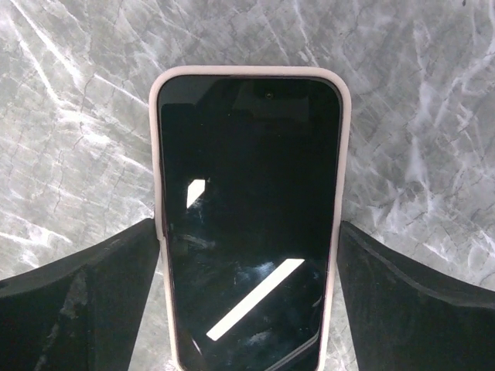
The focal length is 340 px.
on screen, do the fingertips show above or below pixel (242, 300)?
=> above
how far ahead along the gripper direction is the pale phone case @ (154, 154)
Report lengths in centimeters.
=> 1.7 cm
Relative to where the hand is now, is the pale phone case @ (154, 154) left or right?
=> left
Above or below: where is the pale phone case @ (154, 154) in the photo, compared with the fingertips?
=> above
